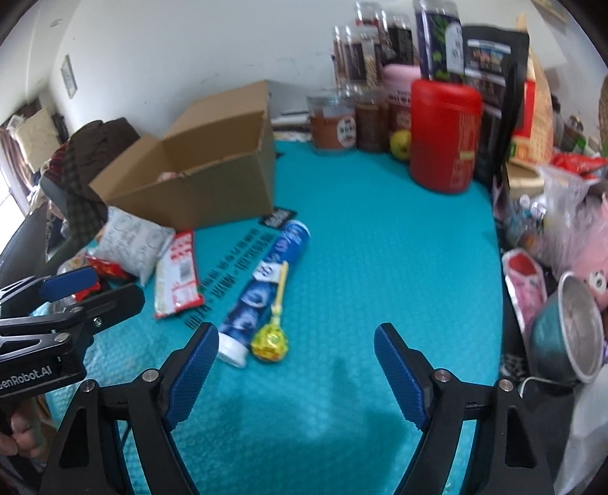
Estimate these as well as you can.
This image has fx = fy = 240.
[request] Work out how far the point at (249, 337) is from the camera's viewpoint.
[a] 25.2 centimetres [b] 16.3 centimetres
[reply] b
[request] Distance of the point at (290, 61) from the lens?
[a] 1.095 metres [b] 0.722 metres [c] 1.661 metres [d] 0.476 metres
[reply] d
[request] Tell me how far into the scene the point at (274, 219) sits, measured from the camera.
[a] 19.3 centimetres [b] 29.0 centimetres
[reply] b
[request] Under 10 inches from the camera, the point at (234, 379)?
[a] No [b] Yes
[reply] b
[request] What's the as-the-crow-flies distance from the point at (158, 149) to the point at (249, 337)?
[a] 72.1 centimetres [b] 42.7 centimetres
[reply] b
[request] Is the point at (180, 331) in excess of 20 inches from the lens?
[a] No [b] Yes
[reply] a
